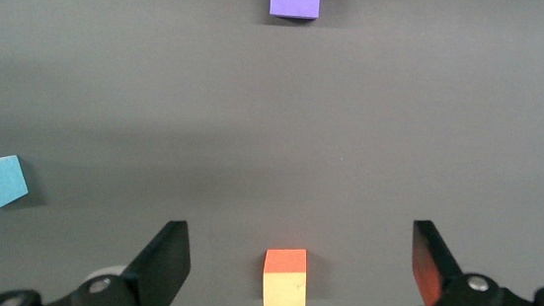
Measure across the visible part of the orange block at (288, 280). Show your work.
Physical size ≈ 5.9 cm
Opposite edges: (264, 280), (305, 280)
Size in the image = 305 - 264 = 41 px
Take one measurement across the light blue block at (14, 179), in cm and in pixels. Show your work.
Physical size ≈ 6.1 cm
Opposite edges: (14, 156), (14, 199)
Size in the image = 199 - 156 = 43 px
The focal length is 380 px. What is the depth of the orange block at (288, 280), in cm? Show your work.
Depth = focal length · physical size / size in the image = 380 · 5.9 / 41 = 54.7 cm
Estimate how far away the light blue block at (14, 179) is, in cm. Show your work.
Depth = focal length · physical size / size in the image = 380 · 6.1 / 43 = 53.9 cm
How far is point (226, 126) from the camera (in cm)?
56.1
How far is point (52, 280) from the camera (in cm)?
58.6
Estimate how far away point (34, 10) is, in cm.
52.3
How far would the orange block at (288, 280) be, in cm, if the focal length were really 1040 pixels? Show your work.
Depth = focal length · physical size / size in the image = 1040 · 5.9 / 41 = 149.7 cm
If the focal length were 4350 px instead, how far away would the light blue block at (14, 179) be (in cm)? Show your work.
Depth = focal length · physical size / size in the image = 4350 · 6.1 / 43 = 617.1 cm
